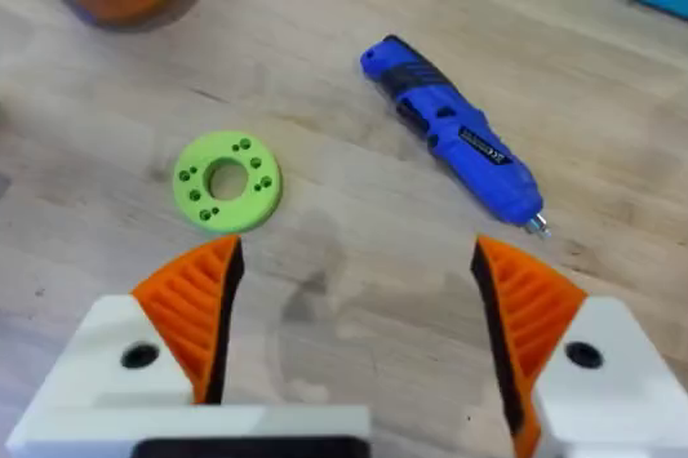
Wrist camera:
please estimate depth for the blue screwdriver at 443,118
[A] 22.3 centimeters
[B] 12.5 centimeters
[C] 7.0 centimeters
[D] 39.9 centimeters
D
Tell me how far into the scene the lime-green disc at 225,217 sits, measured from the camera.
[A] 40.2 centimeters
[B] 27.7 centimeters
A
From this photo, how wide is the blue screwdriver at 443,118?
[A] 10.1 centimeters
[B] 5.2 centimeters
B
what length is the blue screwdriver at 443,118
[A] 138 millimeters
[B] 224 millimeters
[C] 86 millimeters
B
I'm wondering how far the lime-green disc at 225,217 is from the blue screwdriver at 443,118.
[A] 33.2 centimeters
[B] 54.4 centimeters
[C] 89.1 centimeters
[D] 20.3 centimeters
D
